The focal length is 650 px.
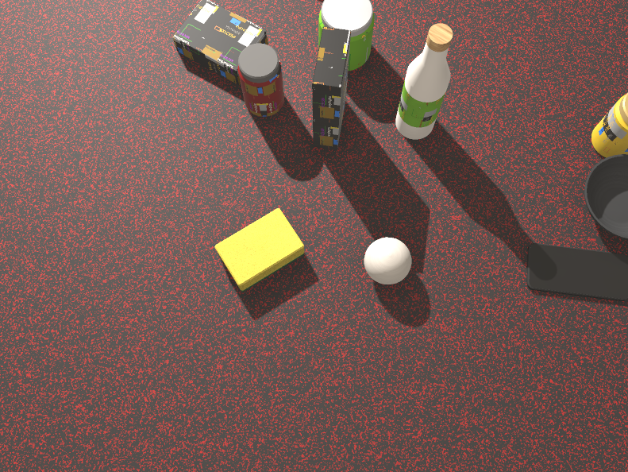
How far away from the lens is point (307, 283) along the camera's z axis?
3.116 feet

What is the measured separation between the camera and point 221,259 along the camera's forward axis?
3.081 ft

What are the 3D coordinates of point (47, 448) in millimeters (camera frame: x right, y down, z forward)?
(-360, 286, 882)

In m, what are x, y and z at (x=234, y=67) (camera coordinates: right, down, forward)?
(-0.123, -0.261, 1.014)

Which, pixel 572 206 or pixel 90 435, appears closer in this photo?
pixel 90 435

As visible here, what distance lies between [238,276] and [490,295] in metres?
0.361

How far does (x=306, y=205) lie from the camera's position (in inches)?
38.86

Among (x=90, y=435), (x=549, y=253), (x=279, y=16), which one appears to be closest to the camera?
(x=90, y=435)

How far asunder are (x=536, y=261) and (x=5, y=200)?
797mm

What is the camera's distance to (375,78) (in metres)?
1.053

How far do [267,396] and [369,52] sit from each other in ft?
1.828

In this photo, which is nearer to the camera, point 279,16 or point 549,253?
point 549,253

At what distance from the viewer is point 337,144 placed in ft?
3.282

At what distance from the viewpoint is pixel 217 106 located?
40.94 inches

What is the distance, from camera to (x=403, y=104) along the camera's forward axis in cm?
95.1

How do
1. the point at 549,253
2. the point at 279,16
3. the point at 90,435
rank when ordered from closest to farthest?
the point at 90,435, the point at 549,253, the point at 279,16

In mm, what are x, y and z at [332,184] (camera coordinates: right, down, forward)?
(28, -78, 997)

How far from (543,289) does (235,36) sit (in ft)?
1.983

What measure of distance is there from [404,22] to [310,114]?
23.0cm

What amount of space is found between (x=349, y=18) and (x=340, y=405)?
1.826 feet

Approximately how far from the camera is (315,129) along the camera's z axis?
3.155ft

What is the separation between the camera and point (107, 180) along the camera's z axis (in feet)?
3.286
